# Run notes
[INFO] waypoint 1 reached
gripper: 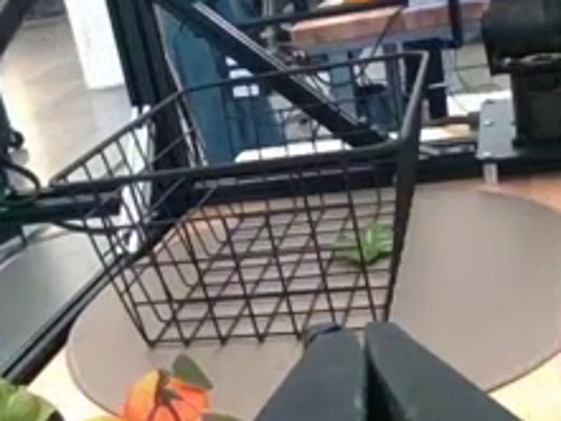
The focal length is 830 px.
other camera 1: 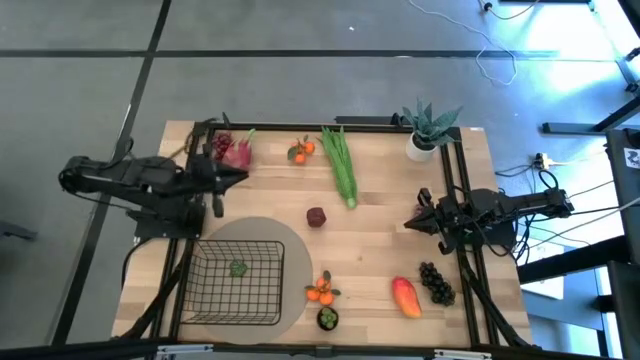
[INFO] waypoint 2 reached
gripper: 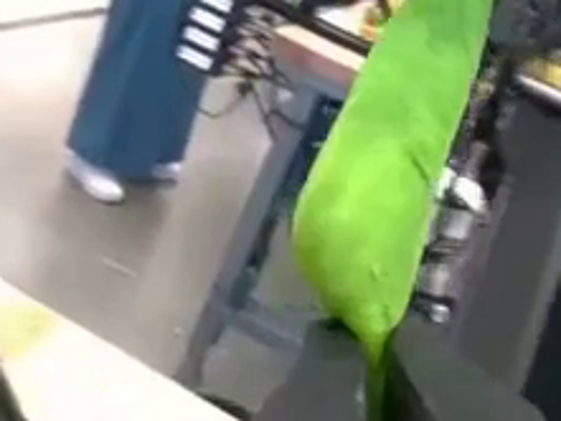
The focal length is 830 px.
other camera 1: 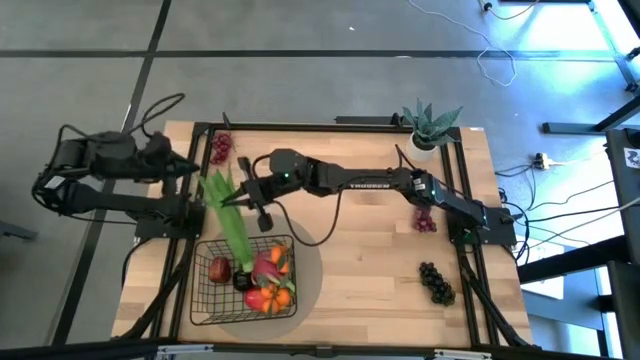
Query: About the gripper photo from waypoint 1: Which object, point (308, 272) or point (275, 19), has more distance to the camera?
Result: point (275, 19)
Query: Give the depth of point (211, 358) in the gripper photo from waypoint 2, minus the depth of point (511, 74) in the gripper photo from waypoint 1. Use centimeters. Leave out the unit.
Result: 114.3
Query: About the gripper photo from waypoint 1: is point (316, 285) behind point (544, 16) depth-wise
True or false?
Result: False.
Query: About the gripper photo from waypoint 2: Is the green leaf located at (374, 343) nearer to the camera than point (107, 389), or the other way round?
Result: green leaf located at (374, 343)
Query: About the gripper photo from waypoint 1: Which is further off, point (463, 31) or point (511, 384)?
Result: point (463, 31)
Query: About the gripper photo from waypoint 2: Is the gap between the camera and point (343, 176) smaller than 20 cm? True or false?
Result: True.
